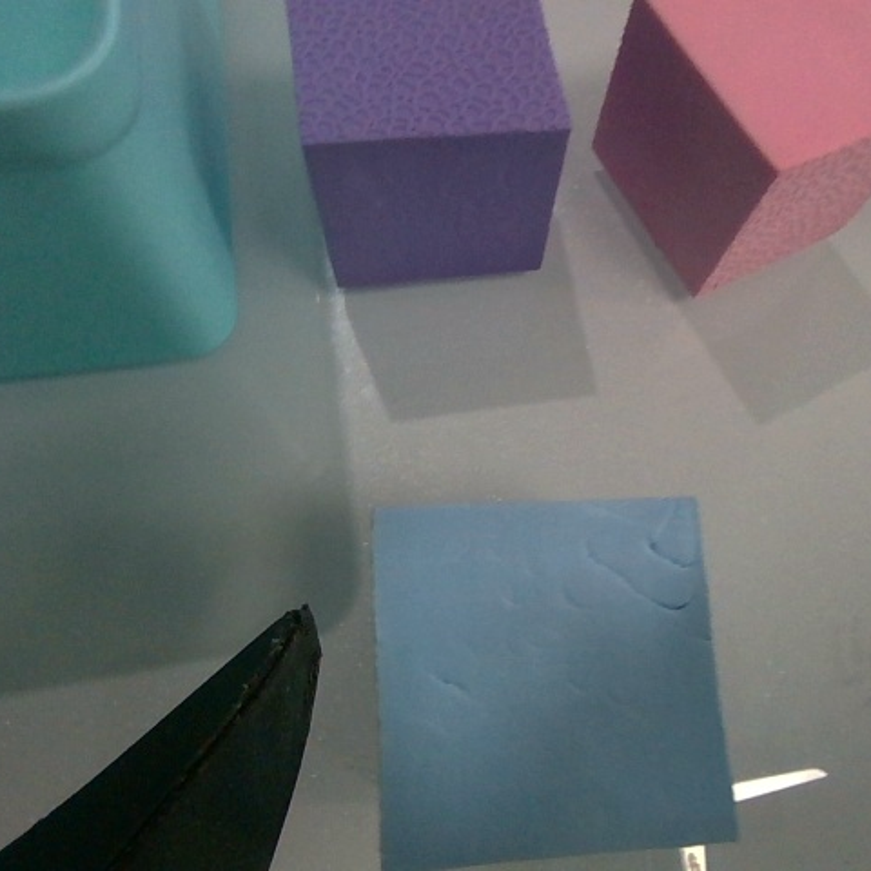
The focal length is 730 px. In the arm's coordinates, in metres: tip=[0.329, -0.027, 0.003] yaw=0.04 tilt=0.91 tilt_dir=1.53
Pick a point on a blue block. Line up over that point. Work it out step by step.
Blue block: at (550, 712)
Going straight down, the gripper lands at: (558, 623)
Offset right in the image ≈ -0.001 m
Offset up in the image ≈ -0.014 m
Image right, in the arm's axes = (cos(yaw), sin(yaw)) = (cos(0.04), sin(0.04)) = (0.999, 0.040)
Image up, in the arm's axes = (-sin(yaw), cos(yaw)) = (-0.040, 0.999)
Move = offset right × image right + offset up × image up = -0.001 × (0.999, 0.040) + (-0.014) × (-0.040, 0.999) = (0.000, -0.014) m
Target = tip + move = (0.329, -0.027) + (0.000, -0.014) = (0.329, -0.041) m
Distance to move = √(0.000² + (-0.014)²) = 0.014 m
Lined up before the move (within 0.02 m)? 0.014 < 0.02, so yes
